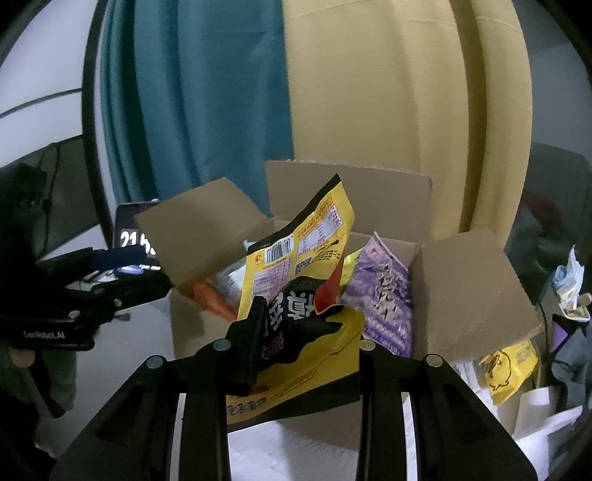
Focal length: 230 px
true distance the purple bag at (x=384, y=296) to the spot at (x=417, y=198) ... 6 inches
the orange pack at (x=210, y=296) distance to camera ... 8 inches
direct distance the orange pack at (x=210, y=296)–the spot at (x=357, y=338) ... 7 inches
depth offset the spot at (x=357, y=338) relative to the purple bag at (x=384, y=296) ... -6 inches
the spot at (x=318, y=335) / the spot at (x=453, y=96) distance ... 13 inches
